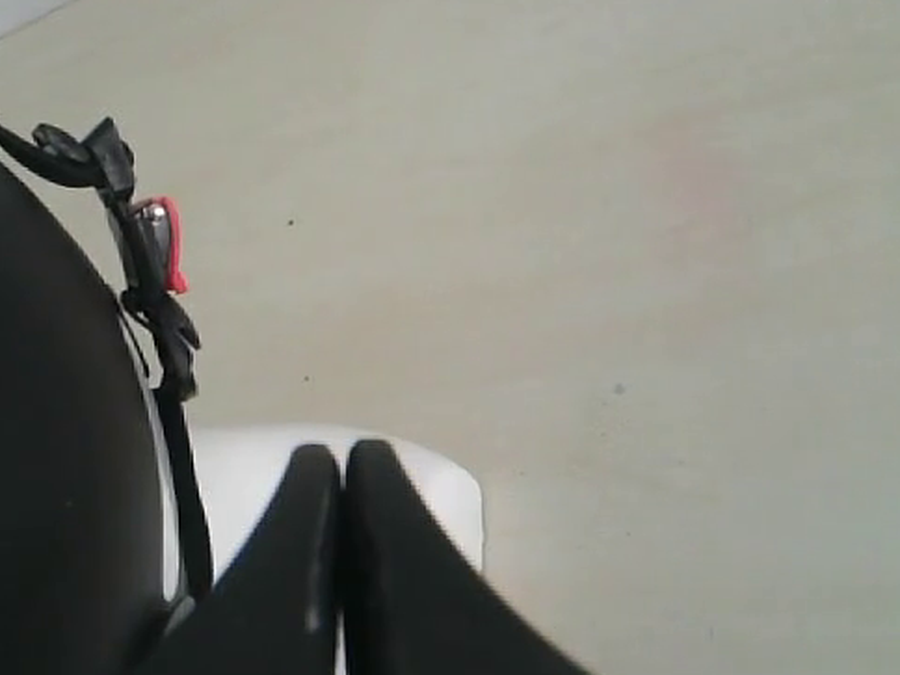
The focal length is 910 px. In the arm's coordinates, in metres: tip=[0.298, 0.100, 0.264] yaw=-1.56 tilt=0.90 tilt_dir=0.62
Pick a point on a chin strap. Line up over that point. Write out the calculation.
Chin strap: at (151, 253)
Where the gripper would land: (774, 572)
Offset right in the picture ≈ -0.092 m
Offset up in the picture ≈ 0.069 m
Picture right, in the arm's axes = (cos(yaw), sin(yaw)) = (cos(-1.56), sin(-1.56)) = (0.011, -1.000)
Picture up, in the arm's axes = (-sin(yaw), cos(yaw)) = (1.000, 0.011)
Move = offset right * picture right + offset up * picture up = -0.092 * (0.011, -1.000) + 0.069 * (1.000, 0.011) = (0.068, 0.093) m
Target = tip + move = (0.298, 0.100) + (0.068, 0.093) = (0.366, 0.193) m
Distance to move = sqrt(0.068^2 + 0.093^2) = 0.115 m
Already lined up (within 0.02 m)? 0.115 >= 0.02, so no
